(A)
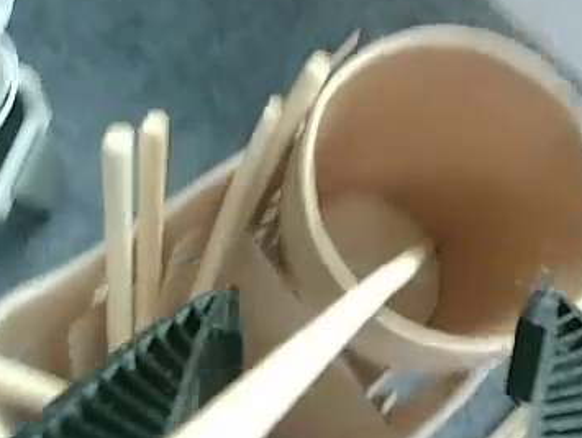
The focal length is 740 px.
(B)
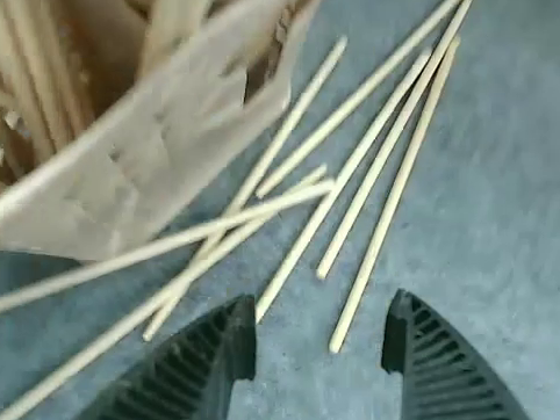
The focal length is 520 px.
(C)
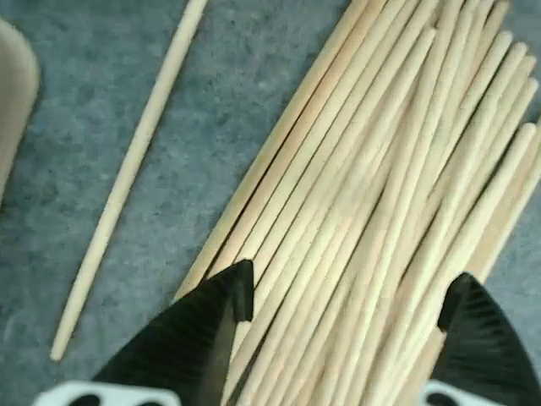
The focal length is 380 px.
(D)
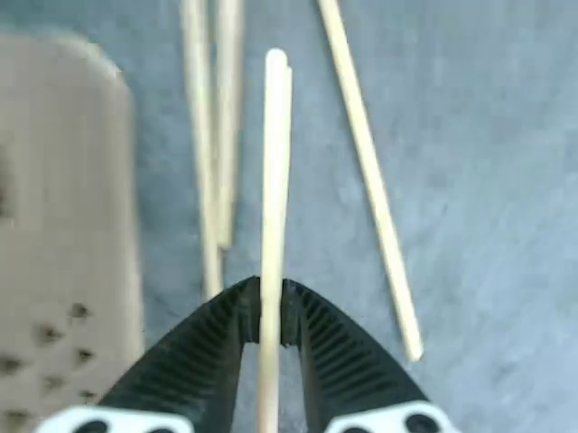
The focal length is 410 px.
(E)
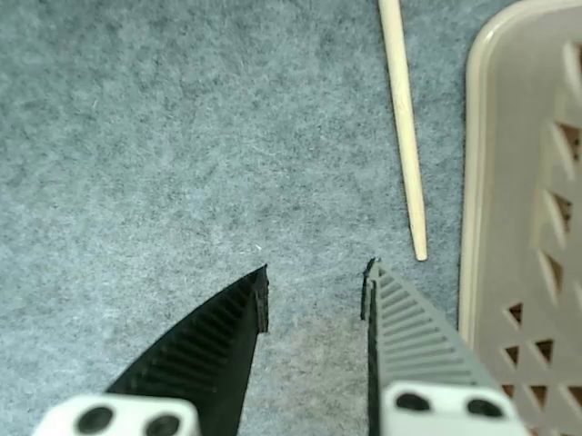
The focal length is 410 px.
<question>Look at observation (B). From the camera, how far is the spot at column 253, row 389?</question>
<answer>256 millimetres</answer>
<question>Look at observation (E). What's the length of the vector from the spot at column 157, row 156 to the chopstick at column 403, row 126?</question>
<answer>83 millimetres</answer>
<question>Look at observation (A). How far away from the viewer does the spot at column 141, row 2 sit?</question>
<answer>388 millimetres</answer>
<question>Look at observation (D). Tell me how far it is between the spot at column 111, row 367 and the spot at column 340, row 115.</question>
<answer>130 millimetres</answer>
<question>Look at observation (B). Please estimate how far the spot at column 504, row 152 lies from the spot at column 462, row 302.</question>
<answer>91 millimetres</answer>
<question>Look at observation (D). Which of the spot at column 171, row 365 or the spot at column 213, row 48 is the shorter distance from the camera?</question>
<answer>the spot at column 171, row 365</answer>
